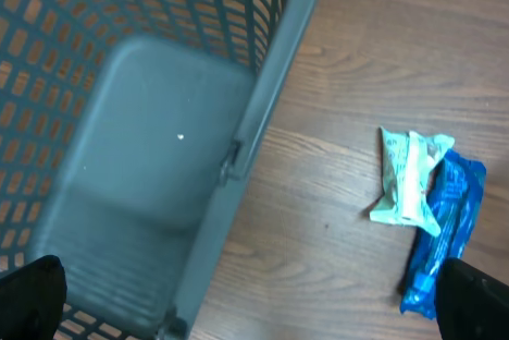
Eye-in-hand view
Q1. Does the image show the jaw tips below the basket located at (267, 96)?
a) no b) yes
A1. b

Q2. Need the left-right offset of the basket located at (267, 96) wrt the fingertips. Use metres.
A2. right: 0.012 m

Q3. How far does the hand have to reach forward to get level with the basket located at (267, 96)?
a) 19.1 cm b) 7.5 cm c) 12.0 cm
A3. c

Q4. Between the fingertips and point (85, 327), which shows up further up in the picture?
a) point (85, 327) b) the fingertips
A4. b

